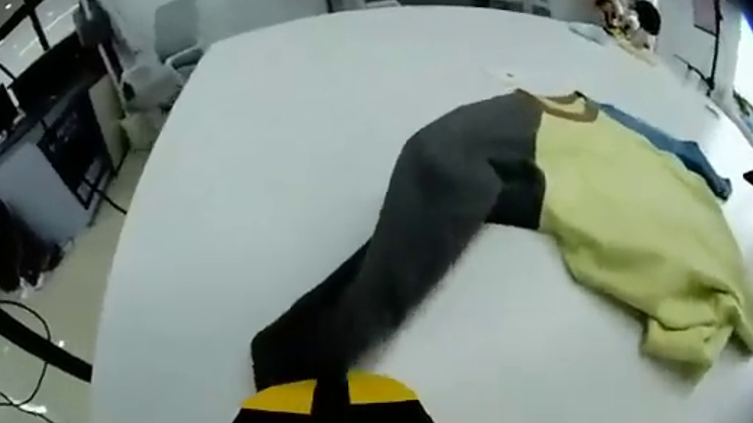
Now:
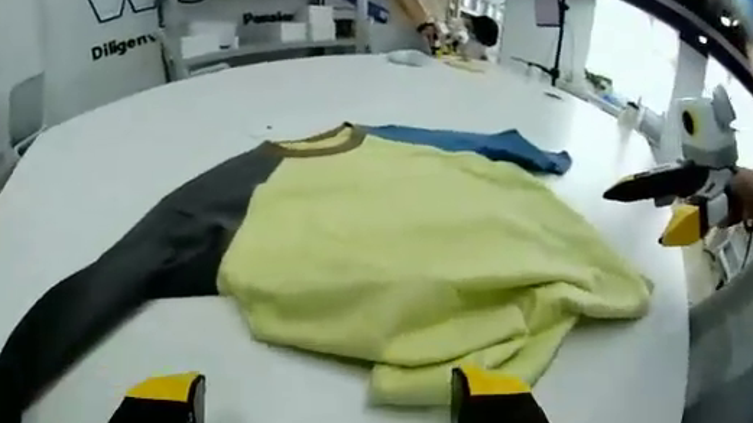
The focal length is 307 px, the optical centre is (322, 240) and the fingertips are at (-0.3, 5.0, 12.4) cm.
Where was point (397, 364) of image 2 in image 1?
[661, 322]
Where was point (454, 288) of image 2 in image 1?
[693, 275]
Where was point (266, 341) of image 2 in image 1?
[580, 281]
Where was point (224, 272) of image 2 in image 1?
[554, 211]
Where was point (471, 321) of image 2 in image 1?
[693, 304]
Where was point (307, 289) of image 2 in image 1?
[616, 244]
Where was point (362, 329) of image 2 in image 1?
[652, 289]
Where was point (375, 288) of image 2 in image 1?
[657, 257]
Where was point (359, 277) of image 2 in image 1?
[649, 246]
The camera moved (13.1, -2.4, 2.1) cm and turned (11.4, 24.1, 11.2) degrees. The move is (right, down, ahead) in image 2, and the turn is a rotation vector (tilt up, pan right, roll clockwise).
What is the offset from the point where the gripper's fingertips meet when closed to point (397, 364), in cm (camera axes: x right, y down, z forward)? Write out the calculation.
Match in image 1: (661, 322)
Lens distortion: too large to triangulate
Depth by eye: about 14.9 cm
Right of the camera: about 4.0 cm
Down from the camera: about 6.5 cm
Offset = (right, down, depth) - fingertips = (4.0, 6.5, 14.9) - (-0.3, 5.0, 12.4) = (4.3, 1.5, 2.5) cm
If I closed now, would that point be between the fingertips? no
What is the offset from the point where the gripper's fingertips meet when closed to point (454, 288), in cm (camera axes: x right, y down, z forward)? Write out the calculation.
Match in image 1: (693, 275)
Lens distortion: too large to triangulate
Depth by eye: about 17.6 cm
Right of the camera: about 8.2 cm
Down from the camera: about 3.0 cm
Offset = (right, down, depth) - fingertips = (8.2, 3.0, 17.6) - (-0.3, 5.0, 12.4) = (8.5, -2.0, 5.2) cm
If I closed now, would that point be between the fingertips? no
